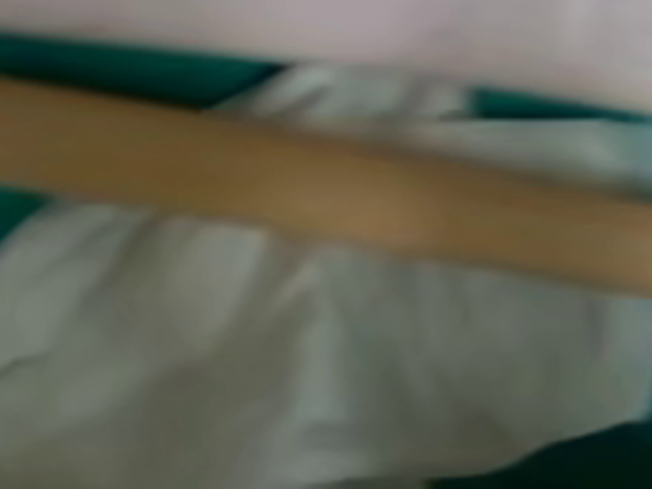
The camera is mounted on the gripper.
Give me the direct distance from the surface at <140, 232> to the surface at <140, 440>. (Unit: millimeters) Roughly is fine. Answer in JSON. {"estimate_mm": 15}
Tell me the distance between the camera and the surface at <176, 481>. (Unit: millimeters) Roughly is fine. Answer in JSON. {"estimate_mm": 72}
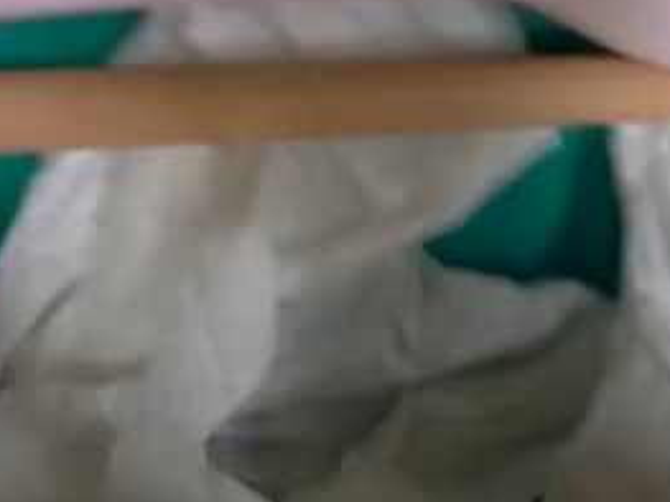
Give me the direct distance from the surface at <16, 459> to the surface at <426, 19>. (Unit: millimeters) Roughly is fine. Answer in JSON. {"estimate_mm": 56}
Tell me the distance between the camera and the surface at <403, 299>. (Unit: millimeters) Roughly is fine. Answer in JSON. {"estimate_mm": 85}
